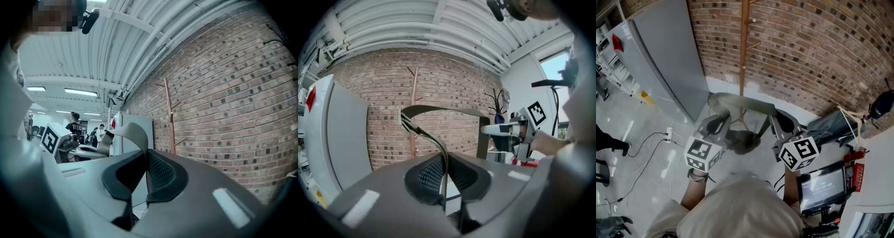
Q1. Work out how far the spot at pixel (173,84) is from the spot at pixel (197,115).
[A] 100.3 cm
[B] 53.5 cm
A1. B

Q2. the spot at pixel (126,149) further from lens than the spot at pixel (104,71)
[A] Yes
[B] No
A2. B

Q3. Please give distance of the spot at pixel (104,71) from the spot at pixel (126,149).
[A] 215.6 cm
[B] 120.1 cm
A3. A

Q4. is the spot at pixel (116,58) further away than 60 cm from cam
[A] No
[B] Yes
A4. B

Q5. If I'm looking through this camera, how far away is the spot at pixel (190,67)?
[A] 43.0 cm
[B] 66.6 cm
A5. B

